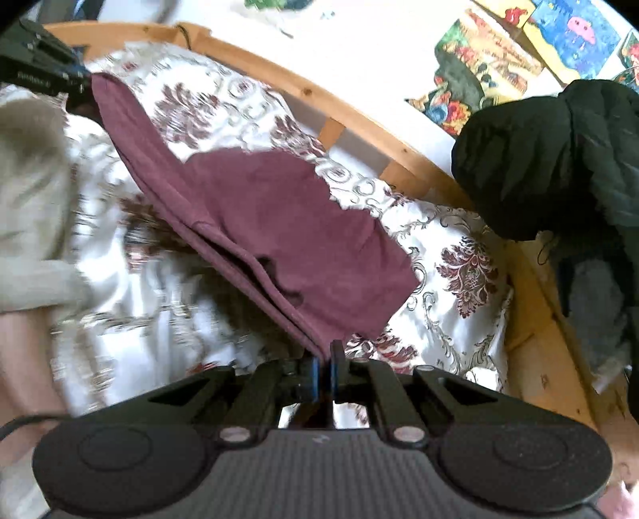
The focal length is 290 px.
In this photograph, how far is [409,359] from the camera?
0.40 m

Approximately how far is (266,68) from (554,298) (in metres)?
0.85

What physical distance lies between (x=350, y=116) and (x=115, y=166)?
0.54 meters

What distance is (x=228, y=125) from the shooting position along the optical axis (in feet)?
1.92

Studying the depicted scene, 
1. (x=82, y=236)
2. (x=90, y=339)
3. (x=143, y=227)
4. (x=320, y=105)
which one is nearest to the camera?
(x=90, y=339)

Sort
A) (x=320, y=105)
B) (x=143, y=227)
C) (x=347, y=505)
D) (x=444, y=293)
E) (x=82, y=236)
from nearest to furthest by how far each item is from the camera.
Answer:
1. (x=347, y=505)
2. (x=82, y=236)
3. (x=143, y=227)
4. (x=444, y=293)
5. (x=320, y=105)

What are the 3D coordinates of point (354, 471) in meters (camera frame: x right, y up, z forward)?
(0.006, -0.035, 0.046)

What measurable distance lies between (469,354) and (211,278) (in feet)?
1.46

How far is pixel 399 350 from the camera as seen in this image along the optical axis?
0.41m

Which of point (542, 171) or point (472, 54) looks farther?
point (472, 54)

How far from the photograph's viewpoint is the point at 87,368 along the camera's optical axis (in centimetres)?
20.1

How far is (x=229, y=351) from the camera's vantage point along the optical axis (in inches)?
11.96

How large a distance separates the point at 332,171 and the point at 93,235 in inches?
20.88

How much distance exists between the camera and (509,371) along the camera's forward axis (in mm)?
477

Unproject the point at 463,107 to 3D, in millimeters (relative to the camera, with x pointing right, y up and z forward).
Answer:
(368, 450, 624)

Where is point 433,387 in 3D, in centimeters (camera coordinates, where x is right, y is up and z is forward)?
(3.2, -3.1, 7.6)

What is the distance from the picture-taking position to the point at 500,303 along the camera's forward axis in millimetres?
557

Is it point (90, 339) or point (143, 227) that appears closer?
point (90, 339)

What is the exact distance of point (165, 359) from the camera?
0.848 ft

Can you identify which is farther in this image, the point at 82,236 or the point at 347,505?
the point at 82,236

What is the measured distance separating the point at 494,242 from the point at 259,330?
55.1 centimetres

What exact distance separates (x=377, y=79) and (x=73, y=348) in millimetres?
825

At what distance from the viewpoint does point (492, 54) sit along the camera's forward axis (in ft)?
1.67
